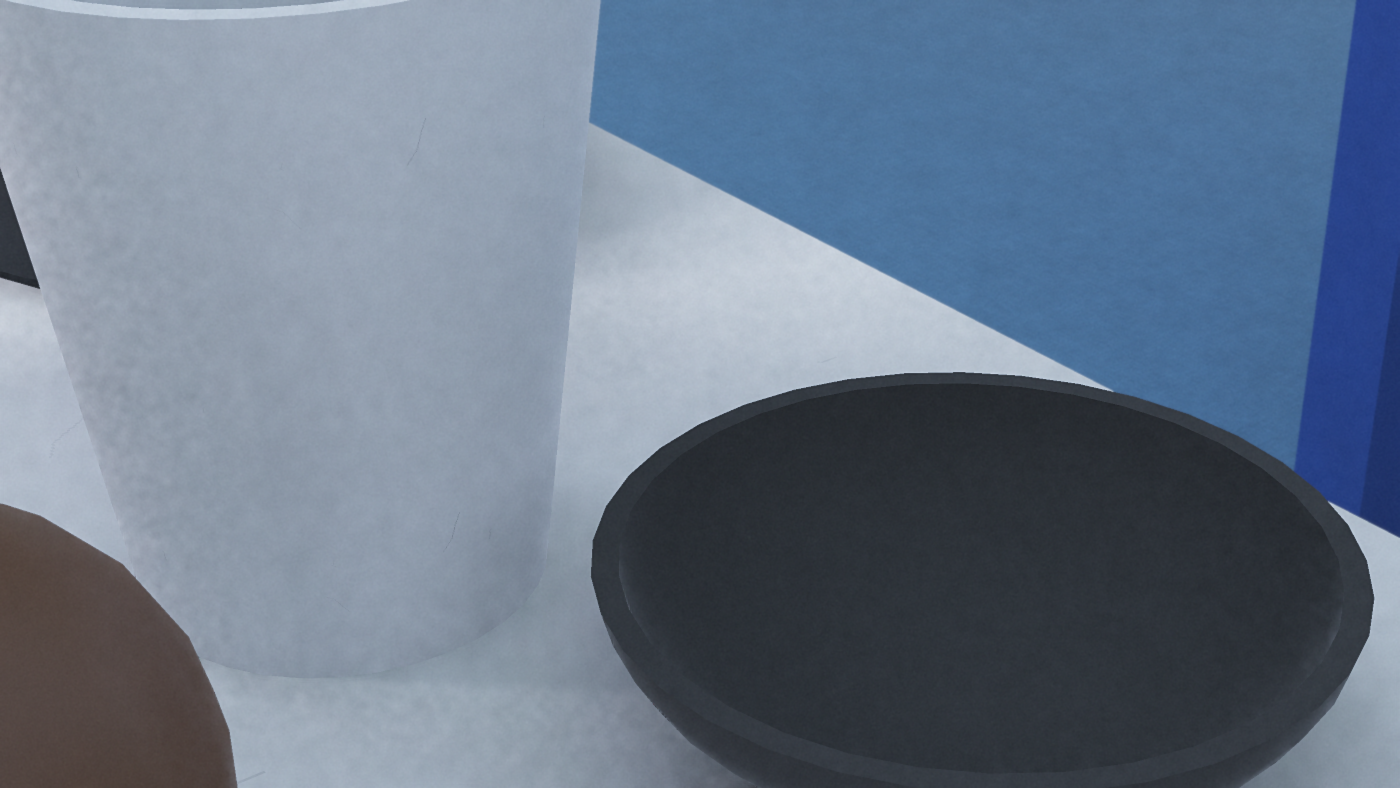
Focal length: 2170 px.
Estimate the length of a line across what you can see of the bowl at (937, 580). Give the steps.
Physical span: about 8.2 cm
Opposite edges: (592, 580), (1370, 580)
Span in the image = 1370 - 592 = 778 px
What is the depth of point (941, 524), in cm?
26.8
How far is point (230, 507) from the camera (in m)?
0.24
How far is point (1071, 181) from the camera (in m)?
2.16
